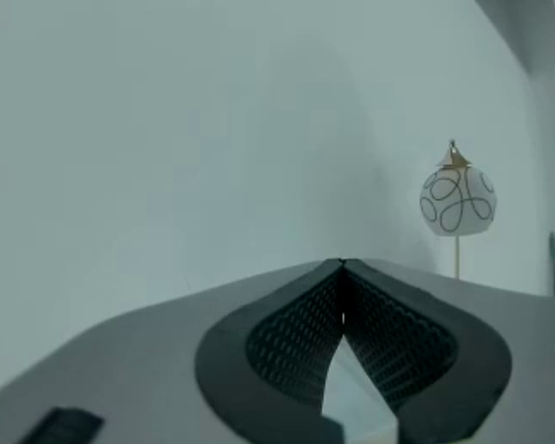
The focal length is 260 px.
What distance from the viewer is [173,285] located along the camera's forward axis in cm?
49.4

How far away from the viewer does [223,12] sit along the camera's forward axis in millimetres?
429

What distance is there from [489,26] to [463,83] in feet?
1.361

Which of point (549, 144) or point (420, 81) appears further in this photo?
point (549, 144)

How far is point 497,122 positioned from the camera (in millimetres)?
647

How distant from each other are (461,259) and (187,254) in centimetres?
70.4

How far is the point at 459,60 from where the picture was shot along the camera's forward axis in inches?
22.82

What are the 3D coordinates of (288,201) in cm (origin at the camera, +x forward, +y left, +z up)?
(52.0, -2.1, 4.0)

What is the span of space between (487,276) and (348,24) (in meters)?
0.884

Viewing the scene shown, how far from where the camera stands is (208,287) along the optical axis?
20.01 inches

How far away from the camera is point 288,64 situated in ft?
1.564

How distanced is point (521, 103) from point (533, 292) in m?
0.823

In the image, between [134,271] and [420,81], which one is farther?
[420,81]

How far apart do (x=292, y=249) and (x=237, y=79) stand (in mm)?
354

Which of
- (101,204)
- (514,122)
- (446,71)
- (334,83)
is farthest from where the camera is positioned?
(514,122)

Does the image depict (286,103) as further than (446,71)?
No

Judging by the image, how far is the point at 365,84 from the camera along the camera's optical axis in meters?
0.520

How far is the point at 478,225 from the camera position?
1.100 feet

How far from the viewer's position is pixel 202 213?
488mm

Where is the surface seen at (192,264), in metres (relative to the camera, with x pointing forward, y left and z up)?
(0.496, 0.154, -0.081)

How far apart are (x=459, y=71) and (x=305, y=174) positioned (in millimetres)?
629

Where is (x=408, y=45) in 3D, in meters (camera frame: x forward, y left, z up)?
(0.531, -0.352, 0.474)

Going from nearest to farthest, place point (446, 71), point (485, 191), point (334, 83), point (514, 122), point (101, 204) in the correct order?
point (485, 191) → point (101, 204) → point (334, 83) → point (446, 71) → point (514, 122)
